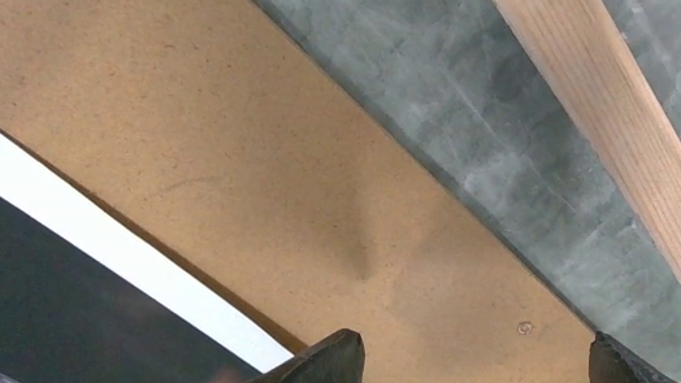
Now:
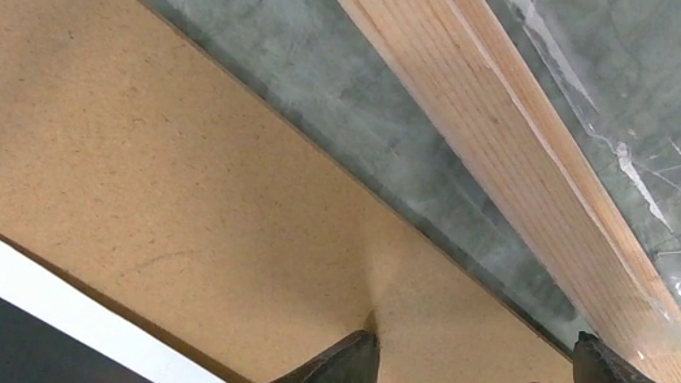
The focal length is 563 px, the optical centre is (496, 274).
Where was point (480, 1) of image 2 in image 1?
out of view
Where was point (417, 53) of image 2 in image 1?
out of view
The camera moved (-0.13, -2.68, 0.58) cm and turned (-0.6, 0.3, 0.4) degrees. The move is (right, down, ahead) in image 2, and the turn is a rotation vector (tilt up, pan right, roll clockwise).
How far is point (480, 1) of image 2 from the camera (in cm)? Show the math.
Same point in image 1: out of view, so can't triangulate
Depth ≈ 11.2 cm
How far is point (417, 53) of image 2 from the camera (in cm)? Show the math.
Same point in image 1: out of view, so can't triangulate
Depth ≈ 11.5 cm
